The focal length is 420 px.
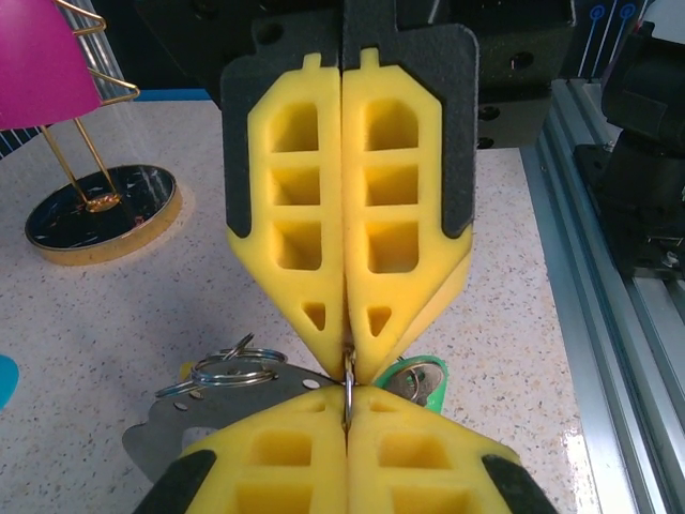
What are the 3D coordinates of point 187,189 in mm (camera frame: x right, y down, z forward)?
(-180, -79, 485)

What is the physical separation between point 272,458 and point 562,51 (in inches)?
4.47

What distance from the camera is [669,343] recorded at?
11.21 inches

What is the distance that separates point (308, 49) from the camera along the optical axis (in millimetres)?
85

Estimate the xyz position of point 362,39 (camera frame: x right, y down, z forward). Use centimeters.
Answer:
(0.4, -4.2, 8.0)

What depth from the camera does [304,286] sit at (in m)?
0.085

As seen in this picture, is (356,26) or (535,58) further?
(535,58)

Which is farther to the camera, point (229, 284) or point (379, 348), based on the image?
point (229, 284)

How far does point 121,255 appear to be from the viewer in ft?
1.328

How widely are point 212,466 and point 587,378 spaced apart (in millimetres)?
288

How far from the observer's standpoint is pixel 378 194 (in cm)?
8.7

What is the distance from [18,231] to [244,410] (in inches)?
18.11

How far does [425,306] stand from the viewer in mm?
82

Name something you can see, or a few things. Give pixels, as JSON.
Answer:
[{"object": "flat grey metal blade", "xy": [158, 429]}, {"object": "keyring", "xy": [348, 388]}]

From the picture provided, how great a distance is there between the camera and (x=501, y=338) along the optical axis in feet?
0.982

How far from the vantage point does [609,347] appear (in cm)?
29.2

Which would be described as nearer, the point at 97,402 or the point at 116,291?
the point at 97,402

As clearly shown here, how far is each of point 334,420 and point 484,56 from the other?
3.68 inches
